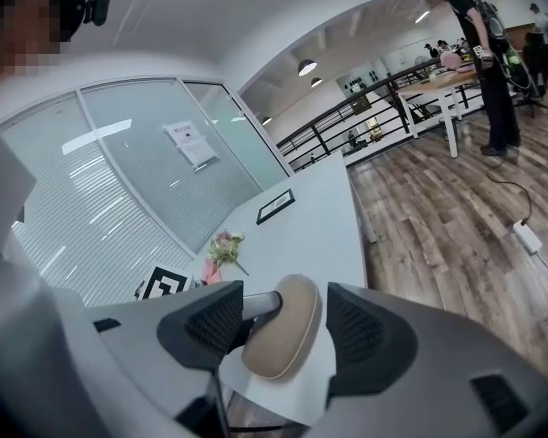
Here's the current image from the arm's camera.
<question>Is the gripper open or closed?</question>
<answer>The gripper is open, with a gap between its two dark fingers.</answer>
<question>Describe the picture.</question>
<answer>A gripper with dark fingers is over a white table holding a beige rounded object, a flower and a black-framed item, beside a glass partition in a room with a wooden floor and people in the background.</answer>
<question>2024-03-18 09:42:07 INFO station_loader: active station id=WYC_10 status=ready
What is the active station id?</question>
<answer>The active station id is WYC_10.</answer>
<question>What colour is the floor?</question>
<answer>Brown and grey</answer>
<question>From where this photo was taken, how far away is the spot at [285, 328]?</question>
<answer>184 mm</answer>
